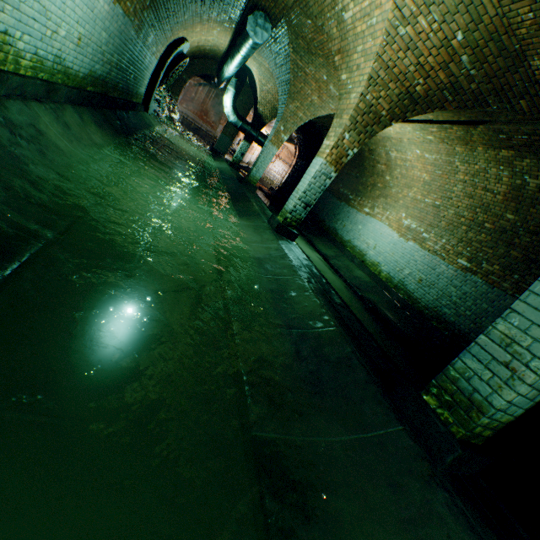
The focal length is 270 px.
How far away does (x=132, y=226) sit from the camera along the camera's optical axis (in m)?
3.42

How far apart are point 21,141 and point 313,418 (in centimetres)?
407

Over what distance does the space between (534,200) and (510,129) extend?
191cm

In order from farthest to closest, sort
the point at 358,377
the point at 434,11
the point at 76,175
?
the point at 434,11, the point at 76,175, the point at 358,377

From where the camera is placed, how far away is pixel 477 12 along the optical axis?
3699 millimetres

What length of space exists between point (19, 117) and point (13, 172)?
120 cm

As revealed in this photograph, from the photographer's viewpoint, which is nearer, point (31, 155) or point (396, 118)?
point (31, 155)

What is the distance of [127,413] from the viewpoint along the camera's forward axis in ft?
5.02

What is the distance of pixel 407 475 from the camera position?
192cm

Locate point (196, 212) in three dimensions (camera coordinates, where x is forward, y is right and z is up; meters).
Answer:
(5.59, -1.53, 1.20)

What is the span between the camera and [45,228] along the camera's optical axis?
7.27 feet

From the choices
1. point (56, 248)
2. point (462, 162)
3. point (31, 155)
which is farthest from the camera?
point (462, 162)

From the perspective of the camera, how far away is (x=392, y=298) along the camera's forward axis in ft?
28.8

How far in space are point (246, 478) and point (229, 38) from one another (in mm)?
14497

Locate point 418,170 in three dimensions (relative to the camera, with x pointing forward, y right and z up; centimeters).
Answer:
(921, 505, 338)

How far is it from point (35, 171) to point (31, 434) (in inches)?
106

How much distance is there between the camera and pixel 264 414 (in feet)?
6.38

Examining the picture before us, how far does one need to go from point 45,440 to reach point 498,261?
8.80 meters

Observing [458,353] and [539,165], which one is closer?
[539,165]

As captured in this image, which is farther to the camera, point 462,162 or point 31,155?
point 462,162

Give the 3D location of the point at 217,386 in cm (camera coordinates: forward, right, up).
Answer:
(208, -41, -90)

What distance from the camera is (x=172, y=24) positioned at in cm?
877

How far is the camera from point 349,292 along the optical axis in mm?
8109
